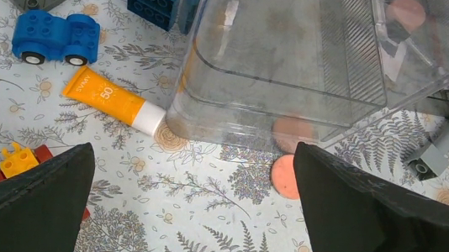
How far forward is the orange tube at (x=90, y=88), measured from the fingertips along where the gripper points? (Unit: inches) Roughly is fine. Write numbers in words.

eight inches

Is the orange tube at (x=90, y=88) to the gripper's left or to its right?

left

